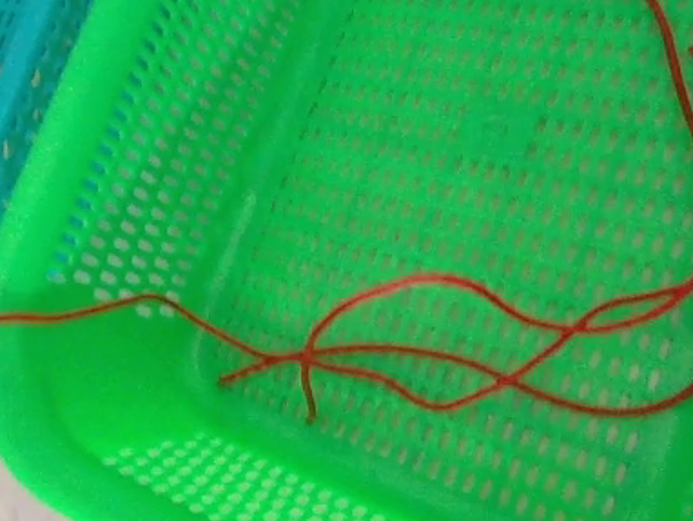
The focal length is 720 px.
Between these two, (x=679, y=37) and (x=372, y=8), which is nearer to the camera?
(x=679, y=37)

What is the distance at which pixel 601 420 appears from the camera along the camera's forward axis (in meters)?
0.258

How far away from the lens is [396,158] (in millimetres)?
311

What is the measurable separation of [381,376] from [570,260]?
83 millimetres

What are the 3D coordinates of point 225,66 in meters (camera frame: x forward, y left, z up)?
(0.305, 0.052, 0.082)

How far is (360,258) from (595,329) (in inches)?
3.72

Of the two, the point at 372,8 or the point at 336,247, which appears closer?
the point at 336,247

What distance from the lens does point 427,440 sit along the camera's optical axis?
0.899ft

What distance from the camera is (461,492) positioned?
0.866 feet

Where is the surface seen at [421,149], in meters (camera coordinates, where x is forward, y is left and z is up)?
(0.309, -0.031, 0.046)

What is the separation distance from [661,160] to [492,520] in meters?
0.145

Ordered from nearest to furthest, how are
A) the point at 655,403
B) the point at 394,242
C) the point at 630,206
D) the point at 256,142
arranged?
the point at 655,403 < the point at 630,206 < the point at 394,242 < the point at 256,142

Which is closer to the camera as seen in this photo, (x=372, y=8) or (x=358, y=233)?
(x=358, y=233)

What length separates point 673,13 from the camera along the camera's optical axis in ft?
0.968

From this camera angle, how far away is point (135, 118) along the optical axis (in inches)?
10.68

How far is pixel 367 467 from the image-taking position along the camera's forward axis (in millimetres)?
276

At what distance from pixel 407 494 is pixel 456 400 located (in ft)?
0.132

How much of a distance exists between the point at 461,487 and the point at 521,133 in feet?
0.462

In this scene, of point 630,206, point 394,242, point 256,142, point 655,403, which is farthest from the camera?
point 256,142

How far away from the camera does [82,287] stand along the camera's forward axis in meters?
0.264

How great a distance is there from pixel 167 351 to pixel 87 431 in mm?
69

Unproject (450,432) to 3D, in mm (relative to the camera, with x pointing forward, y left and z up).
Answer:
(271, -39, -65)

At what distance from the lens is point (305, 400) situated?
29.1 centimetres
